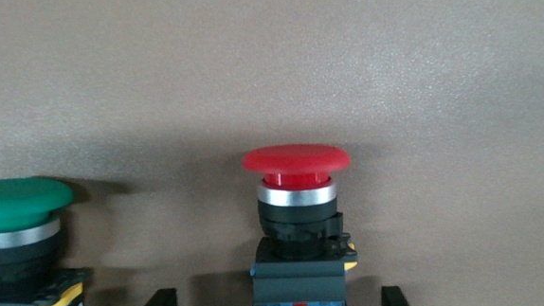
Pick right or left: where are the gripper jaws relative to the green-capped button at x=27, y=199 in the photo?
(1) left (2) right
2

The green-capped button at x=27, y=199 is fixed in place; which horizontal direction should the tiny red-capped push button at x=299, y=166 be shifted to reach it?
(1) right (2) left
2

